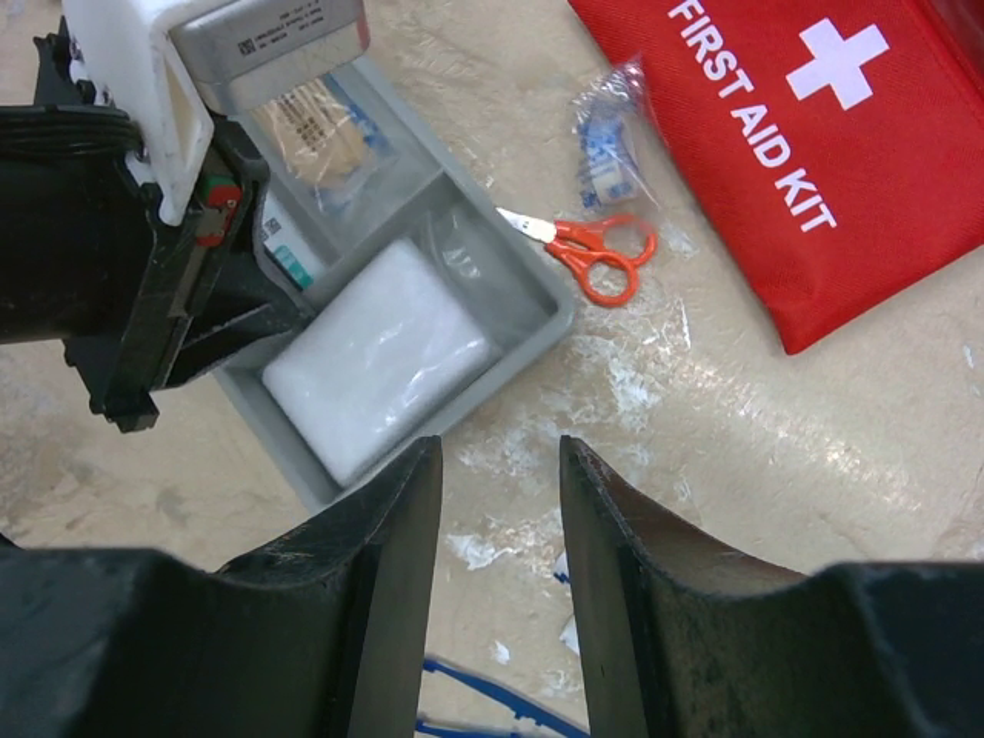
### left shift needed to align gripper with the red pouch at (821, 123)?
No.

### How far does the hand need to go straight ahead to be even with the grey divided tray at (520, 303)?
Around 4.9 in forward.

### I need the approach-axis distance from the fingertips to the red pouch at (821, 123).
5.8 in forward.

